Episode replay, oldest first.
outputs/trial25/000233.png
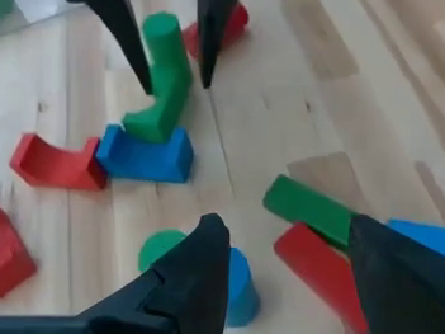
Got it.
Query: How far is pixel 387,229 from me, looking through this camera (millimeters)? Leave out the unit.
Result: 92
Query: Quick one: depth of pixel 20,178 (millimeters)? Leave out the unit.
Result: 332
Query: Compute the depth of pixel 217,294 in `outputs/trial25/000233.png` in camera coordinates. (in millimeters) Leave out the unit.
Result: 85
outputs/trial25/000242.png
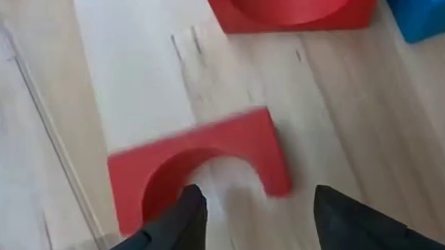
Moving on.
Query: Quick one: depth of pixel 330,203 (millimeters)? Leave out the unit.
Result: 90
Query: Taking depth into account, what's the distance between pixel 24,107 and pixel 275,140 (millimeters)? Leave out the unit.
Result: 133
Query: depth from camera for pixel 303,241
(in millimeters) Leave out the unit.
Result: 126
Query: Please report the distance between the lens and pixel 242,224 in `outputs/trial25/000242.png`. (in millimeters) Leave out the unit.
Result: 133
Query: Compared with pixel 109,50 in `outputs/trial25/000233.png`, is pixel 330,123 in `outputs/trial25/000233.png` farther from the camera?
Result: no
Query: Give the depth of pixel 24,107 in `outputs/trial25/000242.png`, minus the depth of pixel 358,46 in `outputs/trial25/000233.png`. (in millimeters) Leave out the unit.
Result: -194
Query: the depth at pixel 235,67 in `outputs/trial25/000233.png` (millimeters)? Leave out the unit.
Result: 370
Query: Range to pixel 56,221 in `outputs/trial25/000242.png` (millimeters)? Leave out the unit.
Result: 153
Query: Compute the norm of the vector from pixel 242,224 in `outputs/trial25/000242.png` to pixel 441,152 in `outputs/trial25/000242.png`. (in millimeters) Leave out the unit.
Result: 80
